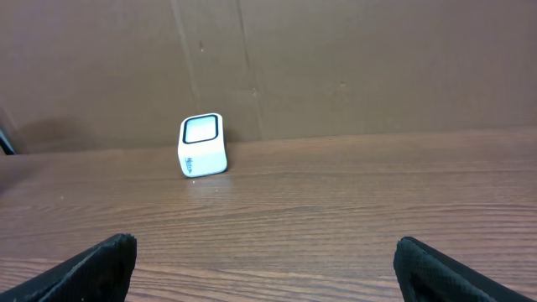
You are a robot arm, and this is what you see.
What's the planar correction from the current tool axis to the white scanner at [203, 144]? left 11.9 cm, down 13.0 cm
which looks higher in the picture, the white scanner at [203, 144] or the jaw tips the white scanner at [203, 144]
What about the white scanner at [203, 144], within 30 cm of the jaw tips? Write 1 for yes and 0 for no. 0
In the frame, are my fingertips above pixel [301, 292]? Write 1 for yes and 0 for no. 1
